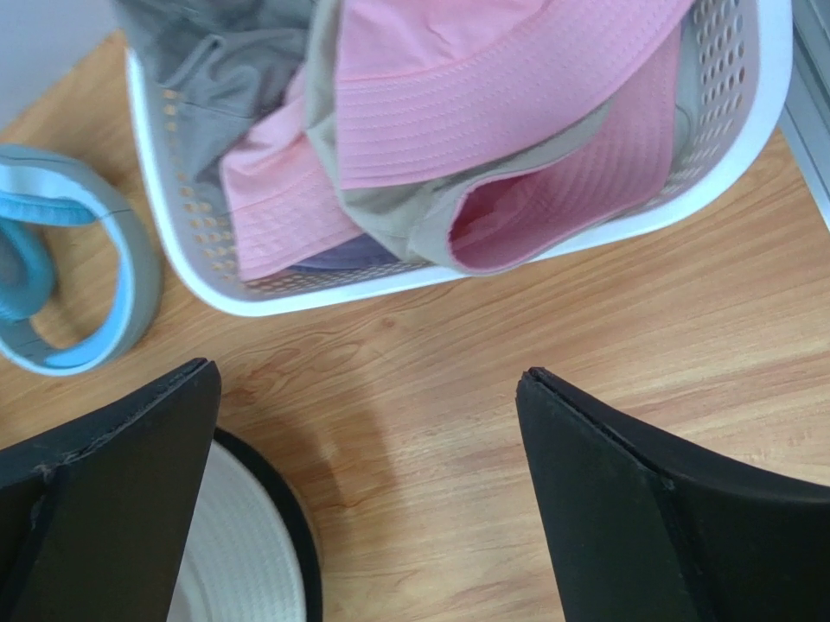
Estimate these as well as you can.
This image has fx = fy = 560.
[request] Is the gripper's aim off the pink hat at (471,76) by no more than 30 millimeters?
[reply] No.
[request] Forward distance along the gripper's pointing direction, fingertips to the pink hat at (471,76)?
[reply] 206 millimeters.
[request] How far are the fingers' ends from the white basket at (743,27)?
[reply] 242 millimeters.
